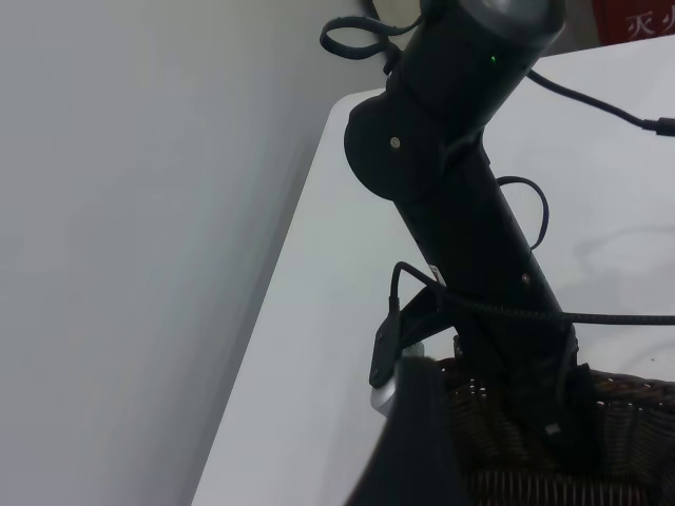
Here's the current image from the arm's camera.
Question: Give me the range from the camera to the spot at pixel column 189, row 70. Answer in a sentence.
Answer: Along the camera's viewing axis, the spot at pixel column 189, row 70 is 31.7 in out.

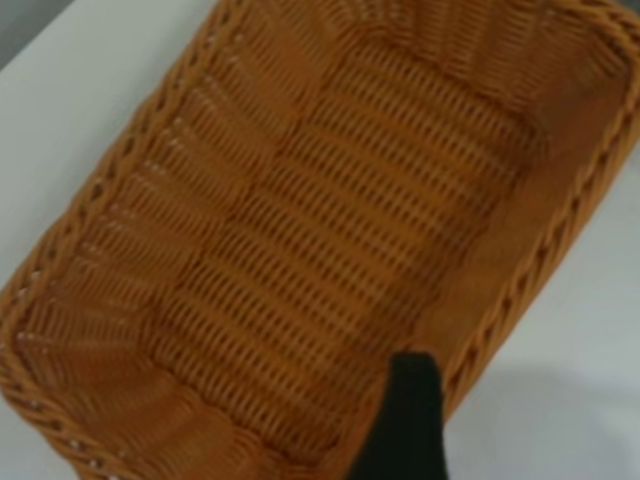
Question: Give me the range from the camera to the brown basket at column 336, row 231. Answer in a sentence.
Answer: Along the camera's viewing axis, the brown basket at column 336, row 231 is 18.4 in out.

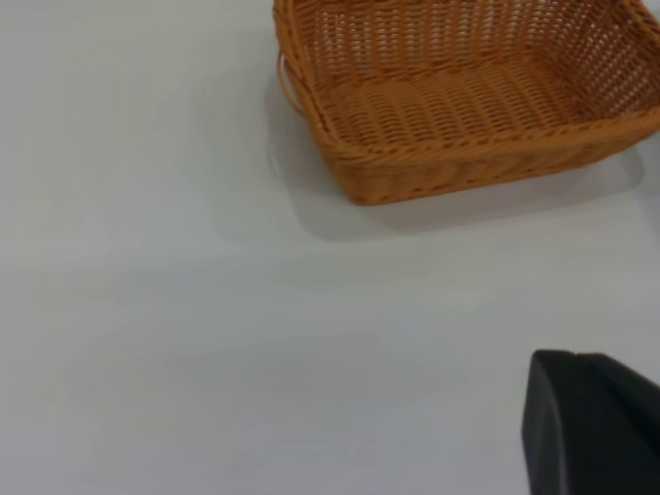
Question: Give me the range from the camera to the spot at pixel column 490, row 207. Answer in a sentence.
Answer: Along the camera's viewing axis, the spot at pixel column 490, row 207 is 20.4 in out.

